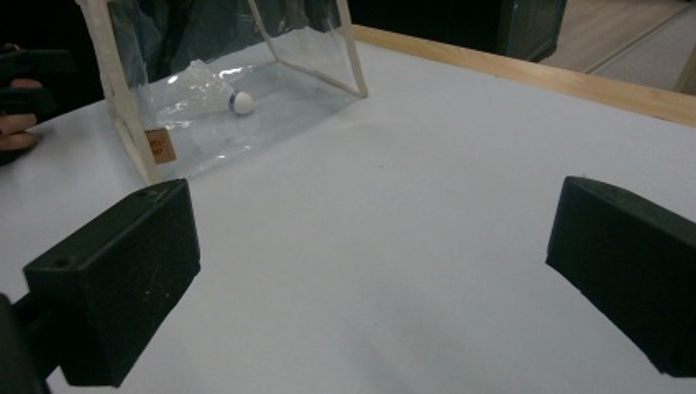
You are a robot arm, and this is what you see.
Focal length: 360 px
Q1. Guess how far the small brown label at pixel (156, 145) is from the lens. Give it in cm. Reply in plain English.
A1. The camera is 30.9 cm from the small brown label at pixel (156, 145).

Q2. nearer the camera? point (380, 345) or point (637, 332)
Reply in plain English.
A2. Point (637, 332), it seems.

Q3. Please tell me the depth of the shuttlecock at pixel (220, 96) as seen from the camera. Give it in cm. Reply in plain English.
A3. The camera is 46.9 cm from the shuttlecock at pixel (220, 96).

Q4. Which of the two, point (41, 132) or point (258, 297), is further from the camera? Reply in plain English.
A4. My answer is point (41, 132).

Q5. the camera and point (627, 309) more than 2.9 cm apart? Yes or no?
A5. Yes.

Q6. Is point (327, 307) out past 10 cm from the camera? Yes or no?
A6. Yes.

